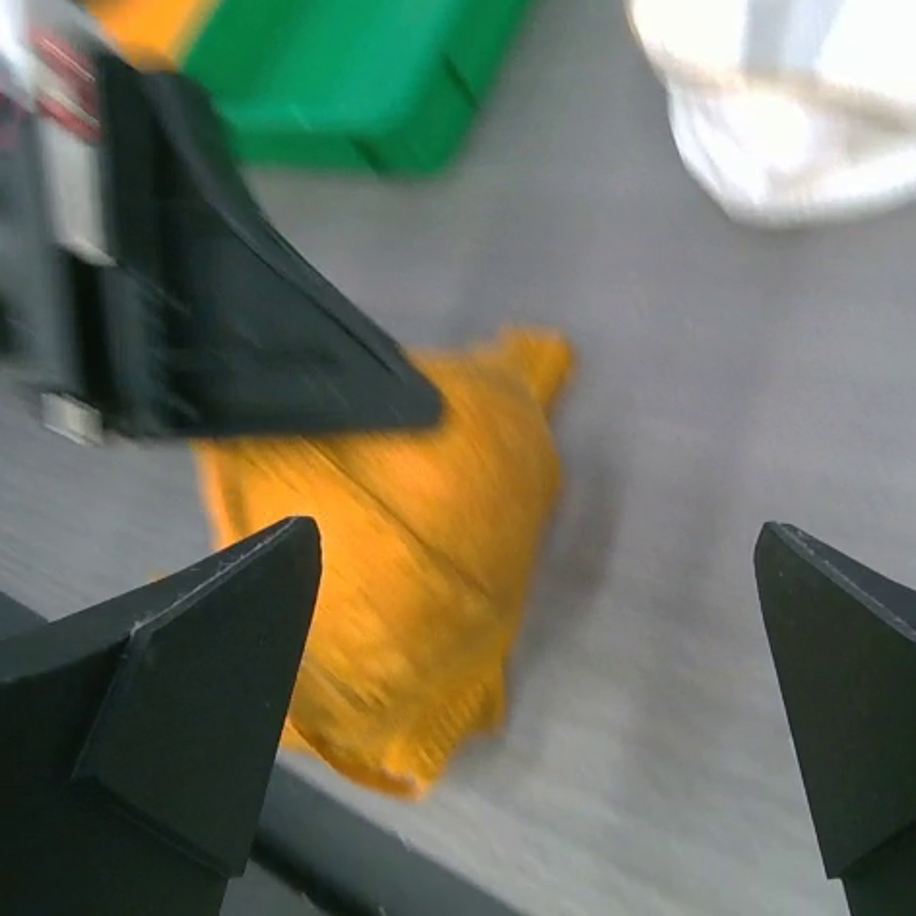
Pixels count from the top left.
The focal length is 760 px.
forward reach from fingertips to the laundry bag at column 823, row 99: 21.2 cm.
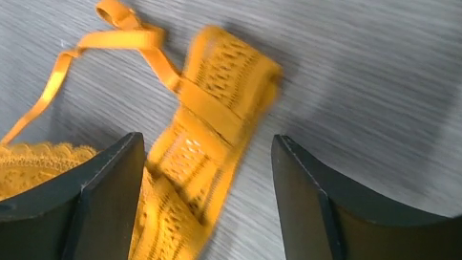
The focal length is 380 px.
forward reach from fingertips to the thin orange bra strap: 4.7 cm.
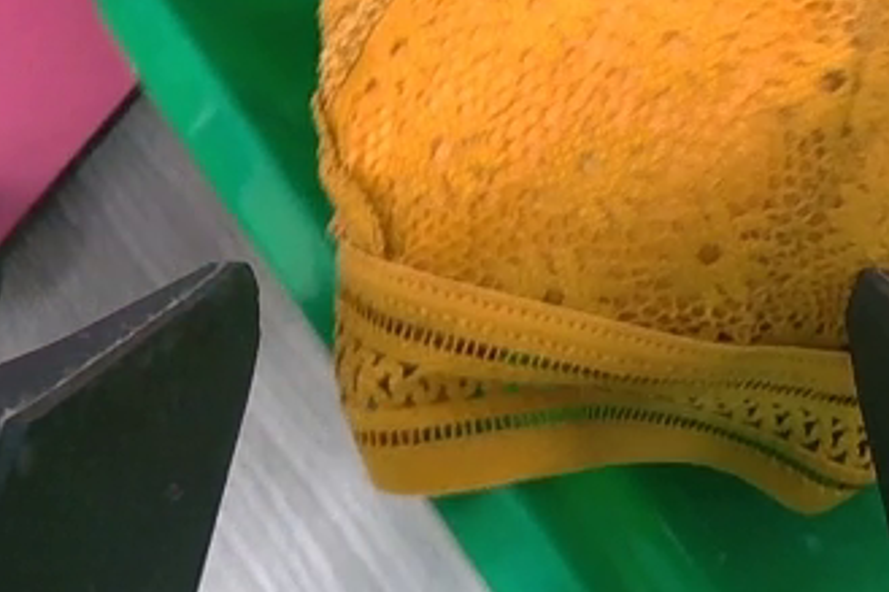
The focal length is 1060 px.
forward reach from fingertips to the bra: 1.5 cm.
